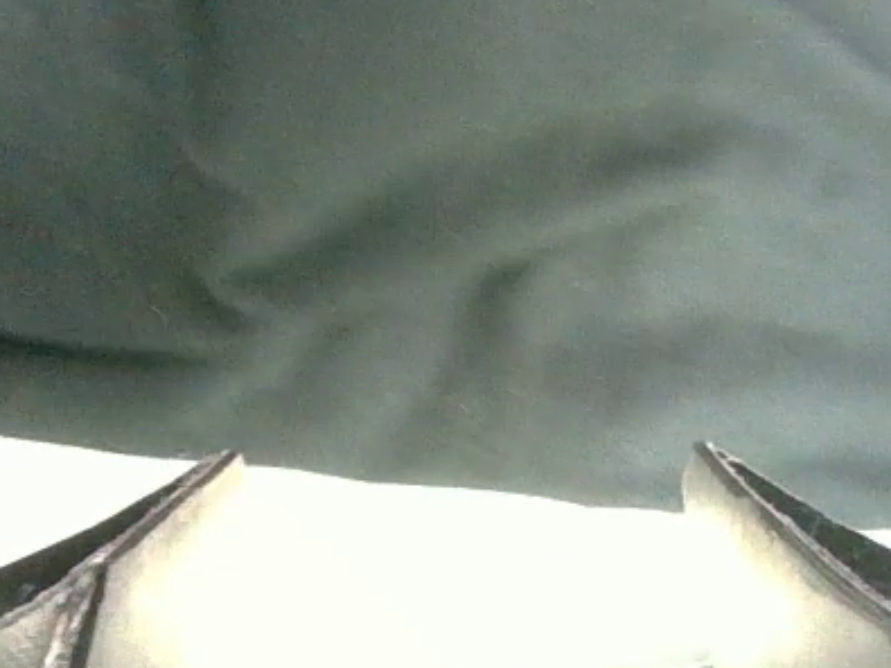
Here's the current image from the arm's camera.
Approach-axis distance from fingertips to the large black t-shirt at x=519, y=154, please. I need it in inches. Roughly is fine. Roughly 2 in.
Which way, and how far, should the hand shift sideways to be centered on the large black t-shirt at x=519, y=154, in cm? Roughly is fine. 1 cm right, approximately.
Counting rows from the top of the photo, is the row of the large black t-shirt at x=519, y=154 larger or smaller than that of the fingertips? The row number is smaller for the large black t-shirt at x=519, y=154.
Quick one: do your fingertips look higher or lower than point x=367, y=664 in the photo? In the photo, the fingertips appear higher than point x=367, y=664.
